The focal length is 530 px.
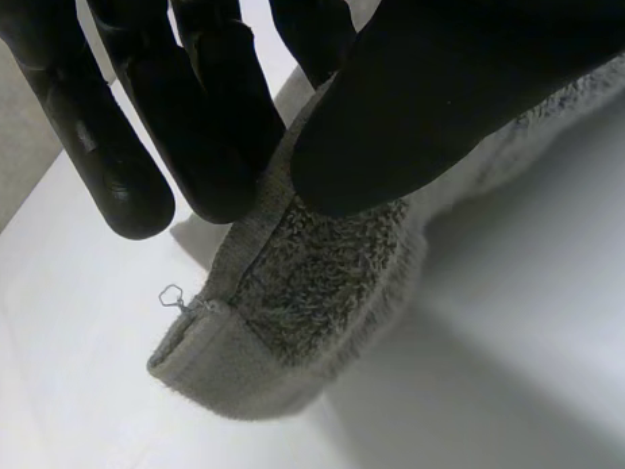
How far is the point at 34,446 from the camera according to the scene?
435 millimetres

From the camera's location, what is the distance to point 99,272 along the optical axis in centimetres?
51.6

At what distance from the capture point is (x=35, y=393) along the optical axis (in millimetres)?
476

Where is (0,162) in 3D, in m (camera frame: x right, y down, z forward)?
(-0.435, -0.100, 0.710)

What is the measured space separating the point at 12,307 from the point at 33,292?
0.040 meters

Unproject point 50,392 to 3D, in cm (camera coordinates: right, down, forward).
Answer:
(-23.6, 14.2, 46.2)

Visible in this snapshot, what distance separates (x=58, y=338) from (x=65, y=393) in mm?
72

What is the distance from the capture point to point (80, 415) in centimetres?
41.8

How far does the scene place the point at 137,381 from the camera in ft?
1.298

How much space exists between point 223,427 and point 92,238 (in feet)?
1.053

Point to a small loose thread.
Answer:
[174,299]

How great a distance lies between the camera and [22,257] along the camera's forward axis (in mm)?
649

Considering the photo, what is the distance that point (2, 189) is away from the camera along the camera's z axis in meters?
0.722

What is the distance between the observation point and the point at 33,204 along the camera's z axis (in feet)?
2.350
